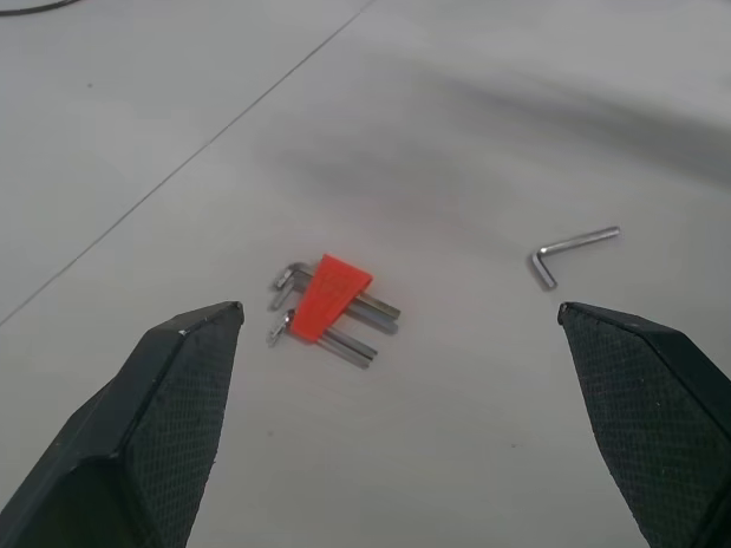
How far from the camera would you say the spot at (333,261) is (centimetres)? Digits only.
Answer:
25.3
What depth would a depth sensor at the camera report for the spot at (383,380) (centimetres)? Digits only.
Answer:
22.2
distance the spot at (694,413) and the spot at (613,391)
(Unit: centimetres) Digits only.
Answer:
2.0
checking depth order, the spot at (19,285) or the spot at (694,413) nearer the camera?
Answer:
spot at (694,413)
